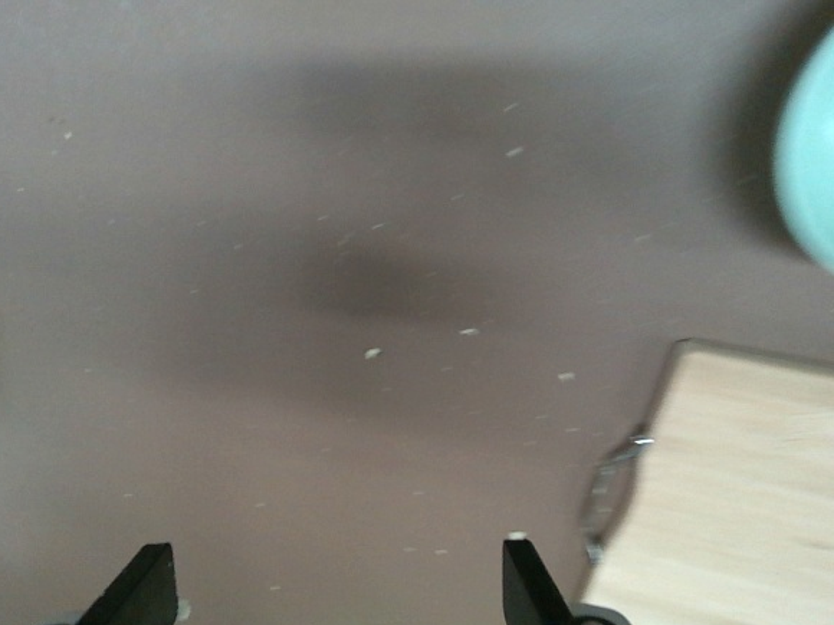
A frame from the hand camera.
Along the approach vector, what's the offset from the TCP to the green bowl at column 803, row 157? roughly 8.2 centimetres
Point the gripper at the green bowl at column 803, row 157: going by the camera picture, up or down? up
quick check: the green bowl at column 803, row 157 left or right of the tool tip right
